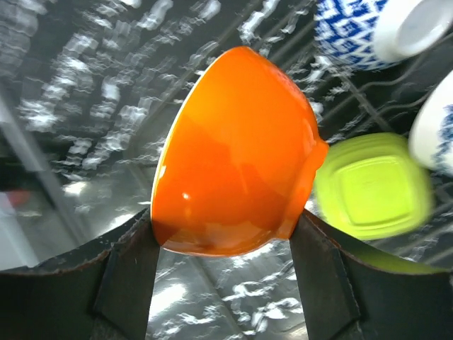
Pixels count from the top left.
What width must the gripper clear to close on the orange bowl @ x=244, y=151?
63 millimetres

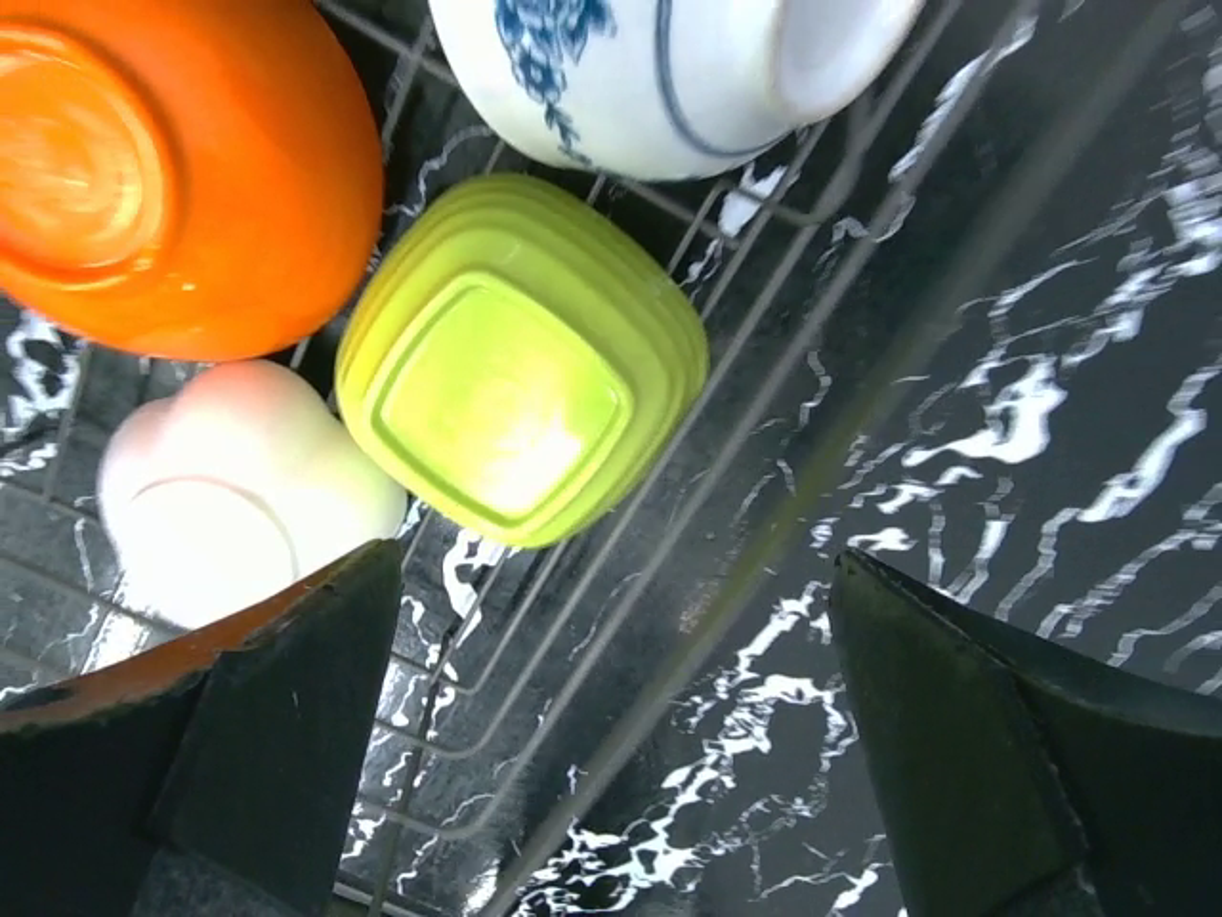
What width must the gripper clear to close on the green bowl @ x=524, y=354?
90 millimetres

